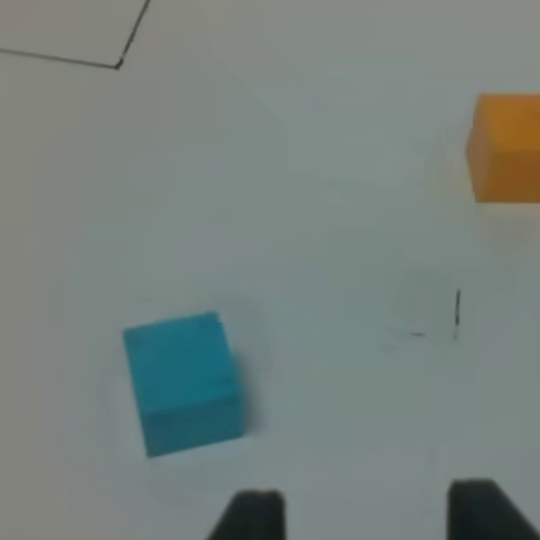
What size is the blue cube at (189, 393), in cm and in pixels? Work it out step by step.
Actual size ≈ 5.4 cm
Edges: (173, 320), (201, 446)
Size in the image = sqrt((201 - 173)^2 + (446 - 320)^2) = 129 px
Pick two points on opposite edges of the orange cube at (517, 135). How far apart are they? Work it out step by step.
Actual size ≈ 5.5 cm
Edges: (517, 95), (517, 203)
Size in the image = 203 - 95 = 108 px
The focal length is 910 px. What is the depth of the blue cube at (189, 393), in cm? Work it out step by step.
Distance = focal length * actual size / size in the image = 910 * 5.4 / 129 = 38.1 cm
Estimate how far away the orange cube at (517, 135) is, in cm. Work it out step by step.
Distance = focal length * actual size / size in the image = 910 * 5.5 / 108 = 46.3 cm
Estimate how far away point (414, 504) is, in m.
0.38
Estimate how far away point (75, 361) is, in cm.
41.0
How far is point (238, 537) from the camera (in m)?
0.10
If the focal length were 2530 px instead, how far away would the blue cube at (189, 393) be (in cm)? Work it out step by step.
Distance = focal length * actual size / size in the image = 2530 * 5.4 / 129 = 105.9 cm
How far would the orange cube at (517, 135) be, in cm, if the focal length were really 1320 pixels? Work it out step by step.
Distance = focal length * actual size / size in the image = 1320 * 5.5 / 108 = 67.2 cm
